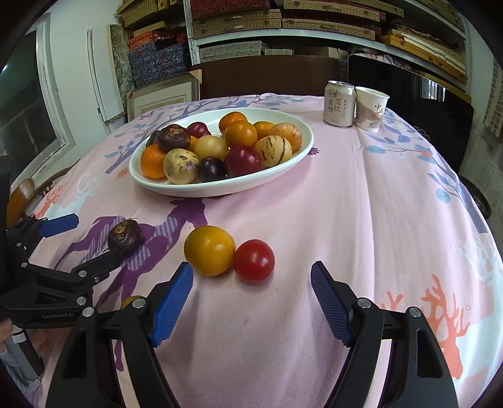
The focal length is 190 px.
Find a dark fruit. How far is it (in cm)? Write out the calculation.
Position in the image: (241, 160)
Edge pixels: (224, 164), (258, 156)
Span in pixels = √((258 − 224)² + (164 − 156)²) = 35 px
True span ≈ 3.4 cm
Distance from the camera = focal length × true span / span in pixels = 190 × 3.4 / 35 = 18.5 cm
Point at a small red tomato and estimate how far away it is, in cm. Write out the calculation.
Position in the image: (254, 257)
Edge pixels: (239, 246), (269, 276)
Span in pixels = √((269 − 239)² + (276 − 246)²) = 42 px
True span ≈ 2.9 cm
Distance from the camera = focal length × true span / span in pixels = 190 × 2.9 / 42 = 13.1 cm
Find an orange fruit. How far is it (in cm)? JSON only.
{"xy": [233, 116], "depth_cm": 26.8}
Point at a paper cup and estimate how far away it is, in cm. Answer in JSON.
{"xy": [371, 101], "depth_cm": 26.5}
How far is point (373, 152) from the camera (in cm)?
24.6
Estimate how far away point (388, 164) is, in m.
0.22
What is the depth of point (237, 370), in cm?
9.2
